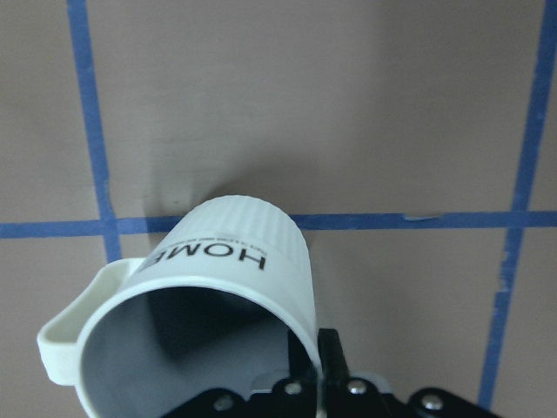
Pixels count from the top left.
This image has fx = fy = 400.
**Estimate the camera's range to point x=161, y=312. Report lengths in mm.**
roughly 189mm

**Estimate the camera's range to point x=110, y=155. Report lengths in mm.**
roughly 233mm

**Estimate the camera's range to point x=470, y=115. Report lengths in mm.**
roughly 217mm

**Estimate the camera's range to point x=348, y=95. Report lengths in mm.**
roughly 217mm

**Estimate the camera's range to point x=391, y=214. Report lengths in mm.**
roughly 235mm

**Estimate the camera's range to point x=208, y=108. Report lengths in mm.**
roughly 222mm

